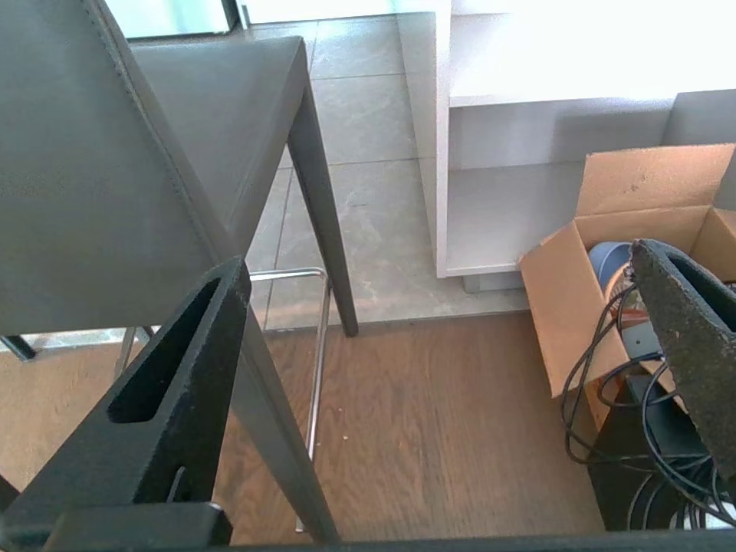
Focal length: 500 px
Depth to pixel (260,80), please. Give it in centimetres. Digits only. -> 53.2
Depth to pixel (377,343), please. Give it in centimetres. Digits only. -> 96.7
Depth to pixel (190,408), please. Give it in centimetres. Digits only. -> 8.1
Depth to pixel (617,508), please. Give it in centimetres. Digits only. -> 63.5
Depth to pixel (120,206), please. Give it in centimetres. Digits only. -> 26.7
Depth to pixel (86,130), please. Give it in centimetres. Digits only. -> 23.6
